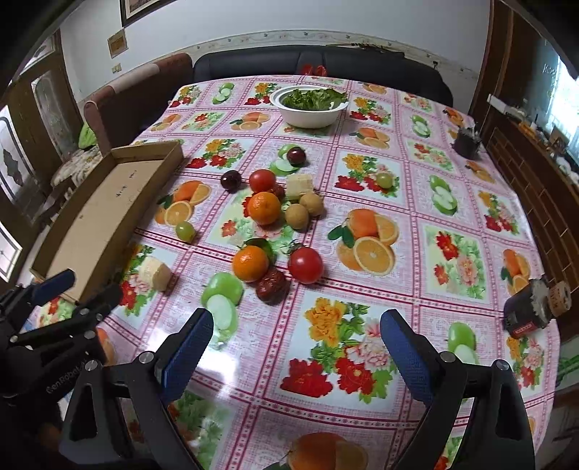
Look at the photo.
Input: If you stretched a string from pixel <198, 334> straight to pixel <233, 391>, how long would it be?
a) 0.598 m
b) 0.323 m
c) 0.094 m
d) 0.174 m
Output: c
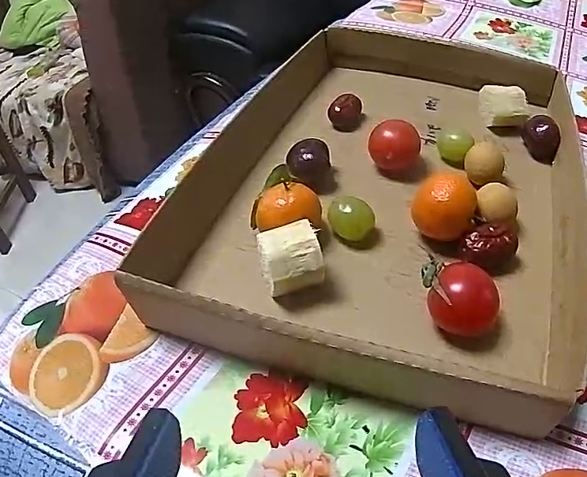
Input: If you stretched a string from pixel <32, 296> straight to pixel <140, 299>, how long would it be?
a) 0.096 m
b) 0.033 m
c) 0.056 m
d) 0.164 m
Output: a
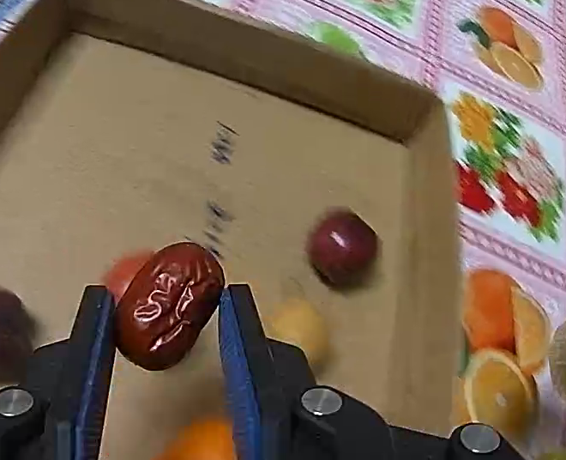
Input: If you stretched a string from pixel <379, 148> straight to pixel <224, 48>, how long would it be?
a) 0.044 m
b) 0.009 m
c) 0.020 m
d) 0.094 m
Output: d
